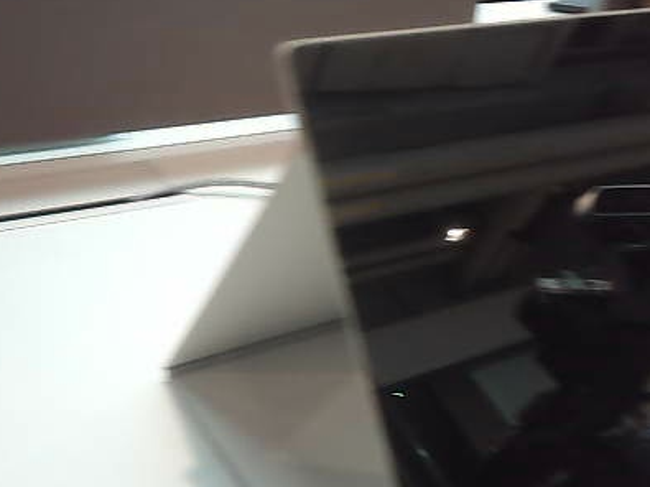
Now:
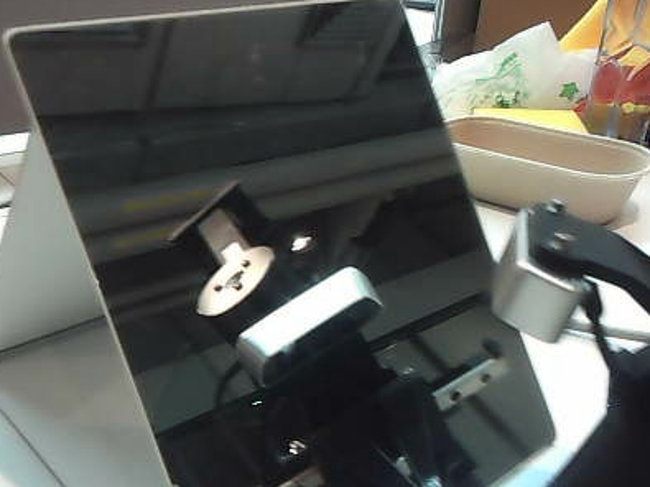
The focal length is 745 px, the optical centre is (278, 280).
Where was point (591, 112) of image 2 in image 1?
out of view
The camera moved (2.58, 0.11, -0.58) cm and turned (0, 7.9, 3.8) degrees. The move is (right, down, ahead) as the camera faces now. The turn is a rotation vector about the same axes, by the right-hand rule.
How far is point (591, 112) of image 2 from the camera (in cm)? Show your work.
Match in image 1: out of view, so can't triangulate
Depth by eye ≈ 76.8 cm
